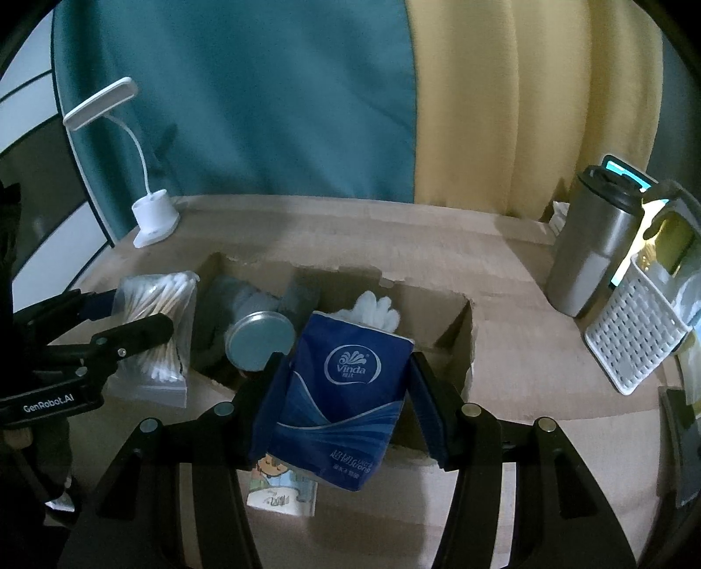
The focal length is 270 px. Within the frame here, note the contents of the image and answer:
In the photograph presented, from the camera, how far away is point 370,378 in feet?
0.363

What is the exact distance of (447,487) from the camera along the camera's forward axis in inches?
5.91

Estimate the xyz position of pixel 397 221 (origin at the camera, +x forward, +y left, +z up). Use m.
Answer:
(0.406, -0.076, 0.102)

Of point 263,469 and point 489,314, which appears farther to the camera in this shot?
point 489,314

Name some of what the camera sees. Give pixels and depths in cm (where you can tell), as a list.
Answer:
- white desk lamp [154, 215]: 41.4 cm
- cardboard box [440, 318]: 21.5 cm
- round tin [261, 339]: 18.9 cm
- small printed packet [283, 490]: 14.1 cm
- steel tumbler [587, 245]
- white glove [377, 309]: 19.8 cm

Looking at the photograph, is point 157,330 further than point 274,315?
No

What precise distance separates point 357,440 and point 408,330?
15.0 centimetres

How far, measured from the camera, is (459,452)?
0.203ft

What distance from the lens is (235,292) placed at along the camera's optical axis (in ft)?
0.831

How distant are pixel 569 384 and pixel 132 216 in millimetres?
842

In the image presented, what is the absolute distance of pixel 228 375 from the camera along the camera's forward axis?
0.223m

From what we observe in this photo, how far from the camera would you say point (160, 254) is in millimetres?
395

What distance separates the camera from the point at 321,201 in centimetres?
46.9

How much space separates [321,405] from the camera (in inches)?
4.22

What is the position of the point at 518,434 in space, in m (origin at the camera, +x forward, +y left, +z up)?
(0.064, -0.055, -0.047)

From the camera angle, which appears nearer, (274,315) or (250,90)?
(274,315)

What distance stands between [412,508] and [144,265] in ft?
1.682

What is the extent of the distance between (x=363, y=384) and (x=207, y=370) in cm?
18.3
